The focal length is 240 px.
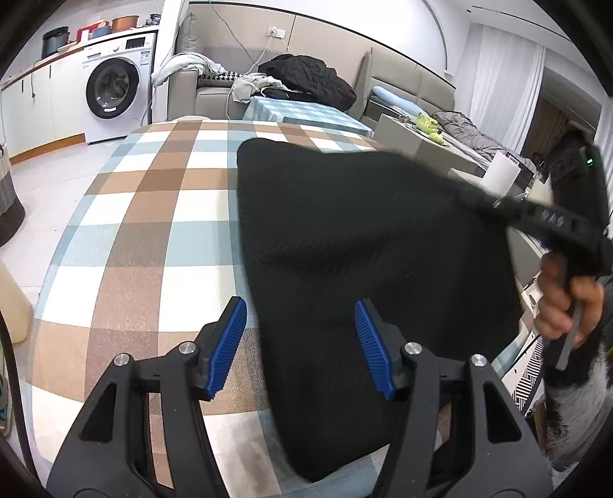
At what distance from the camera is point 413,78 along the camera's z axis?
8.548 ft

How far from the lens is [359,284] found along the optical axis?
0.673 feet

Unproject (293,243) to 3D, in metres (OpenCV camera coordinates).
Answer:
(-0.006, 0.001, 0.229)

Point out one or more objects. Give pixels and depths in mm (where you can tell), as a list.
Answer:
- washing machine (115, 92)
- checked table (153, 238): 230 mm
- black garment (345, 238): 232 mm

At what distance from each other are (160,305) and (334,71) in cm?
236.9

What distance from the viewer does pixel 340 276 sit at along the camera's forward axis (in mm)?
211

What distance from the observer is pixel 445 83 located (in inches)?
109.25

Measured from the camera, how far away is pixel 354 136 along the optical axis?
0.747 meters

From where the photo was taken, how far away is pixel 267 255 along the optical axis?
8.74 inches

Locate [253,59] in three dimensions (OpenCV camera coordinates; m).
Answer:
(-0.488, -1.923, 1.904)

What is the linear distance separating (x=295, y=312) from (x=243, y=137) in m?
0.460

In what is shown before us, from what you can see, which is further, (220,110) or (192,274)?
(220,110)

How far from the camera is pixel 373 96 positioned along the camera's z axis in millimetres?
2653

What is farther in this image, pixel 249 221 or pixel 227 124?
pixel 227 124

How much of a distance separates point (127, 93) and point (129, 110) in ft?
0.587

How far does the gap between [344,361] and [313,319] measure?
0.043 meters

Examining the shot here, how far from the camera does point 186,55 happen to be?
4.078ft

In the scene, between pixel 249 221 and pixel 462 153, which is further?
pixel 462 153
